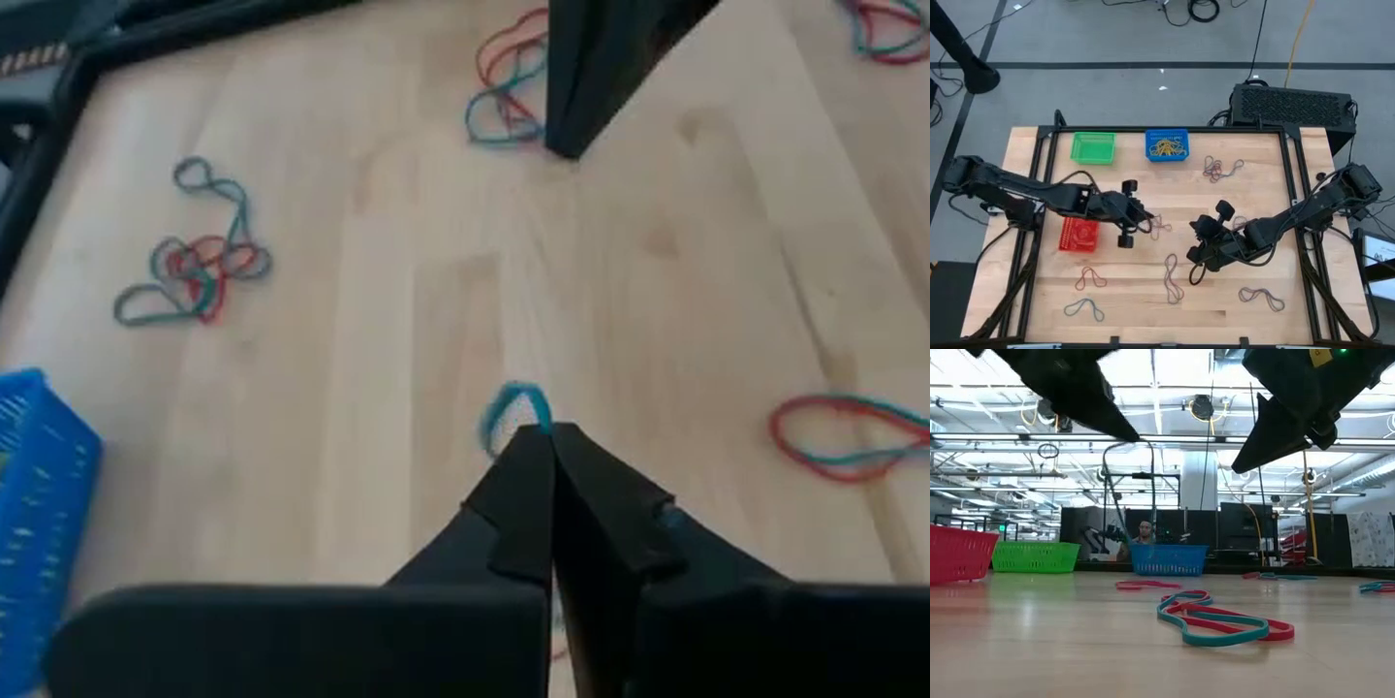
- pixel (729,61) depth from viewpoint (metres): 0.371
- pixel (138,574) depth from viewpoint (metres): 0.304
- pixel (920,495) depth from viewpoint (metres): 0.230
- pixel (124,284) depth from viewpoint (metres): 0.415
